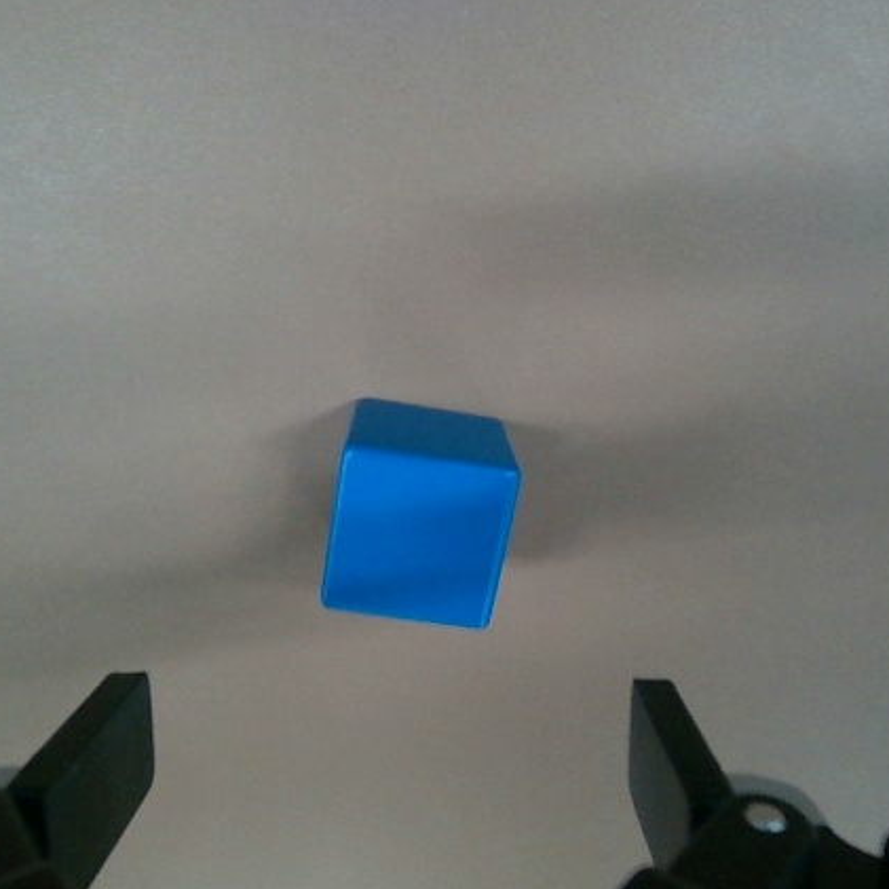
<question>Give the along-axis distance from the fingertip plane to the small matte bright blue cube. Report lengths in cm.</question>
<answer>The axial distance from the jaws to the small matte bright blue cube is 6 centimetres.</answer>
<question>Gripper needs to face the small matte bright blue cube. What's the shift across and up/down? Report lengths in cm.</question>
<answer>Getting the TCP in line with the small matte bright blue cube takes 0 centimetres right and 3 centimetres up.</answer>
